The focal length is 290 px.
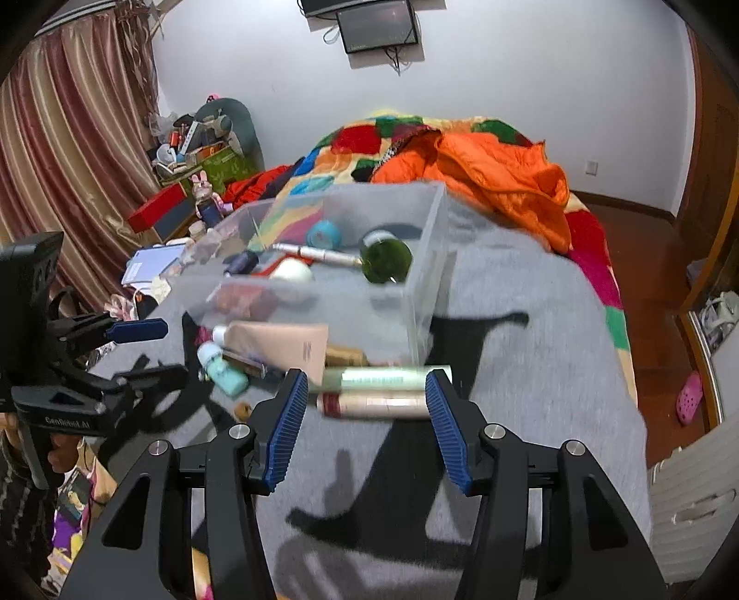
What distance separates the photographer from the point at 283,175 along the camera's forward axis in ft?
3.287

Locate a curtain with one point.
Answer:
(60, 153)

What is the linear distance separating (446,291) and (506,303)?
55mm

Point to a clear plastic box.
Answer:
(434, 259)

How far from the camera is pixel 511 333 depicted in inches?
7.54

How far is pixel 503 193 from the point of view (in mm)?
356

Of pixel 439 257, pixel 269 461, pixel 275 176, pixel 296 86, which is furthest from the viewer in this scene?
pixel 296 86

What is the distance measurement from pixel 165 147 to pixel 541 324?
2.332 metres

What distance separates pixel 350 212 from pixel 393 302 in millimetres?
184

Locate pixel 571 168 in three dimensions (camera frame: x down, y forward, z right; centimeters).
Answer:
(-87.3, 129.5, 131.2)

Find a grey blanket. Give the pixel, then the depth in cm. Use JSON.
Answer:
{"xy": [531, 333], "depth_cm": 18.9}

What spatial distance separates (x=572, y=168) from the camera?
1.291 meters

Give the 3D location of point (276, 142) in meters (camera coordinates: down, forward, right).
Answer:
(-1.117, 1.649, -0.592)

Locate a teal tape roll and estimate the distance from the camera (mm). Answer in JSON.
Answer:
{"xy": [324, 233], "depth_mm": 315}

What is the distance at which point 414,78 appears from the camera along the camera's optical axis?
1.197m

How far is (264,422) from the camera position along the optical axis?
81mm

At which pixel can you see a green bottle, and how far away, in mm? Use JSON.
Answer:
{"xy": [386, 261], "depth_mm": 269}

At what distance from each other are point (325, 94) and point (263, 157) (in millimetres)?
660

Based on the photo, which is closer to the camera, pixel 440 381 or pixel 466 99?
pixel 440 381

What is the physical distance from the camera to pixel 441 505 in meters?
0.125

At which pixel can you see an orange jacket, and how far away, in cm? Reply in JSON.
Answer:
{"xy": [499, 180], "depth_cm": 37.8}

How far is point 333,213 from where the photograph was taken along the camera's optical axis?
310mm

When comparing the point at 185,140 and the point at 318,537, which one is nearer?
the point at 318,537
